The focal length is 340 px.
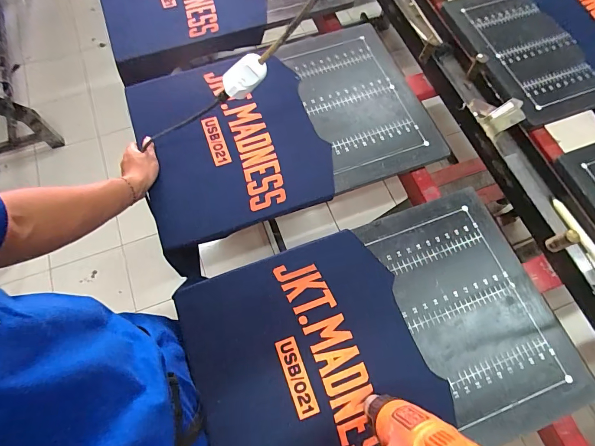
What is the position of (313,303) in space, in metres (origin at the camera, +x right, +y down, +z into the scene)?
(0.028, 0.140, 0.595)

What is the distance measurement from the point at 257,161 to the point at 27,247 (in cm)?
40.7

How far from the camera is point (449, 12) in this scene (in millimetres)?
876

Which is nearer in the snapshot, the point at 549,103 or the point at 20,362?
the point at 20,362

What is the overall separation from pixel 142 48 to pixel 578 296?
1.050 meters

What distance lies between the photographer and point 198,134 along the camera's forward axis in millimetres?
736

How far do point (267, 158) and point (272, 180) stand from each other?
52 millimetres

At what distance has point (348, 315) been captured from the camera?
1.928 ft

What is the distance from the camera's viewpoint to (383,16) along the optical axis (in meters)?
2.075

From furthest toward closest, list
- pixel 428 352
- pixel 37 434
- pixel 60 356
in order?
pixel 428 352 → pixel 60 356 → pixel 37 434

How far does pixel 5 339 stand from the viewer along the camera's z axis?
0.797 feet

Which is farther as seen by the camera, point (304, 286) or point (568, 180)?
point (568, 180)

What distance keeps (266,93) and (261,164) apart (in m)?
0.181

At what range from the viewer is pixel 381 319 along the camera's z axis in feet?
1.922

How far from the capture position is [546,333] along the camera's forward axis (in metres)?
0.586

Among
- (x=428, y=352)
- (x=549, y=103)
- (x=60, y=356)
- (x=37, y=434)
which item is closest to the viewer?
(x=37, y=434)

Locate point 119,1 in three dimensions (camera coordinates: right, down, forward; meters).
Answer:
(-0.473, -0.585, 0.910)

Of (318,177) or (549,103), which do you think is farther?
(549,103)

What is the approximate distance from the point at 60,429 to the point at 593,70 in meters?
1.163

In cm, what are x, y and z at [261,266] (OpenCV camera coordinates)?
(-6.5, 7.8, 62.1)

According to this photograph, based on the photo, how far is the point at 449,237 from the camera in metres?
0.642

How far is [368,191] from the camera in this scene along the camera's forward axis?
160.7cm

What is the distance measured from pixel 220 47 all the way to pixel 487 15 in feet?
2.217
